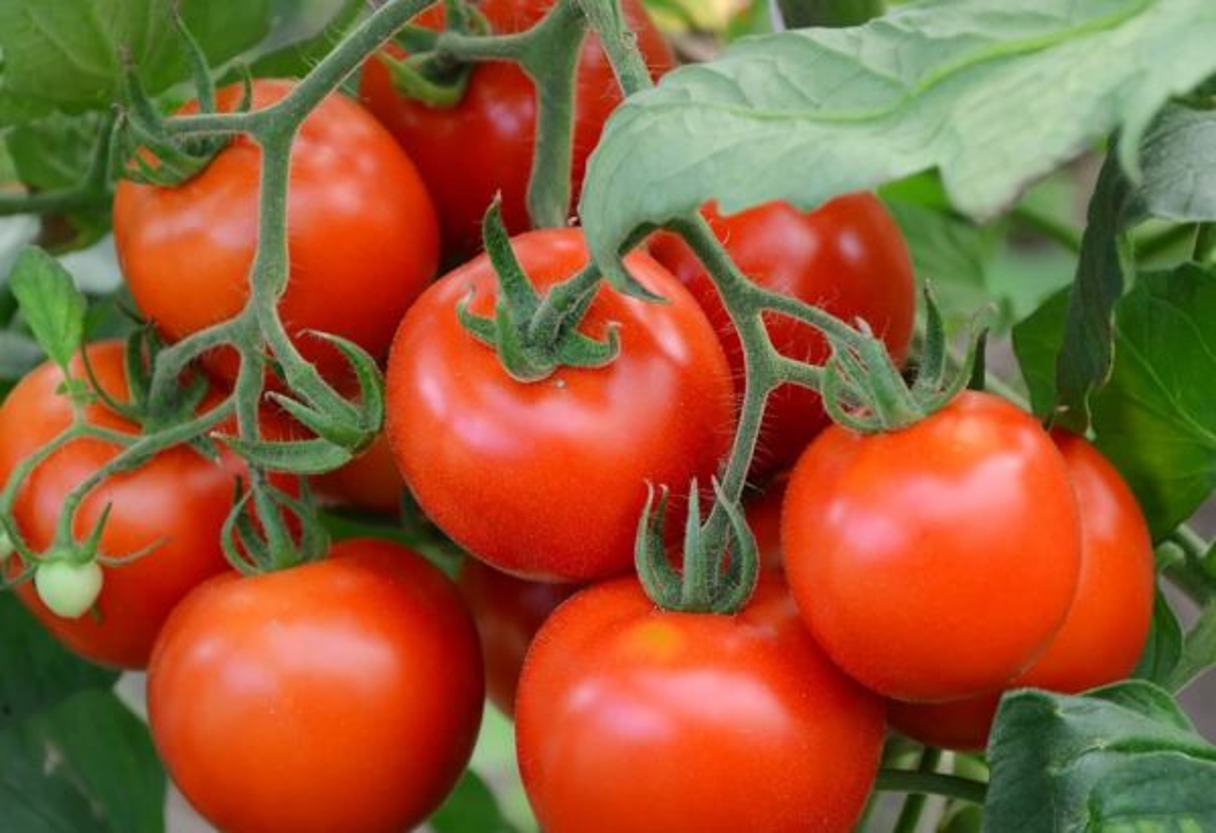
the green leaf at (x=1095, y=298) range from camera: 61cm
estimated depth of the spot at (x=159, y=481): 65cm
depth of the green stem at (x=931, y=785): 66cm
camera-to-ripe tomato at (x=558, y=424) distance: 58cm
more distant: the spot at (x=120, y=471) or the spot at (x=1046, y=550): The spot at (x=120, y=471)
camera range to the tomato calyx at (x=536, y=317): 57cm
